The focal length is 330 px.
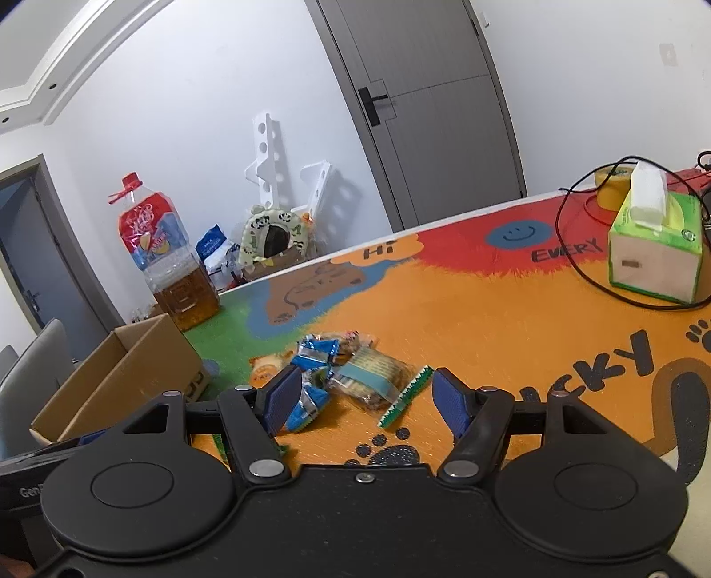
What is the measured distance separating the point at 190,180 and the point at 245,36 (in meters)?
0.991

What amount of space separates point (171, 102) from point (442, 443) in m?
2.310

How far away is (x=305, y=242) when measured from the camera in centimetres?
173.8

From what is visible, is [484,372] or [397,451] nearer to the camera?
[397,451]

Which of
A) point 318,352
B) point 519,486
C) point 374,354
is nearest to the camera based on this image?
point 519,486

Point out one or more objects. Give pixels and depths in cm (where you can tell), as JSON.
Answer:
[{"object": "green tissue box", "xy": [653, 253]}, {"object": "clear biscuit pack", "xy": [372, 376]}, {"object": "yellow tape roll", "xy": [611, 187], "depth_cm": 35.2}, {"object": "grey chair", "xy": [31, 382]}]

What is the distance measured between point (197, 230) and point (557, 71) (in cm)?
223.8

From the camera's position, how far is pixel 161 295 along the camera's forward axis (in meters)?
0.498

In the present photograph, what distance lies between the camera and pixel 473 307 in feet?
1.037

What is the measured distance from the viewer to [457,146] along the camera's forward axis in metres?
1.704

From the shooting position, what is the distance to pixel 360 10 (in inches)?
52.18

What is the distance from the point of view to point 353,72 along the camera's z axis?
5.000 ft

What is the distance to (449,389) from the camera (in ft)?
0.356

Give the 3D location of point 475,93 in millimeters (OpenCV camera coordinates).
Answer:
(616, -1116, 1535)

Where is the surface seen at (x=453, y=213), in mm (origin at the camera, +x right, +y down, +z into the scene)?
(530, -481, 1908)

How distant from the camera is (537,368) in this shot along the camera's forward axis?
223mm

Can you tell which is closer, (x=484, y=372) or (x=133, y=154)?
(x=484, y=372)

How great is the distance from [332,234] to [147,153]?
4.713 feet
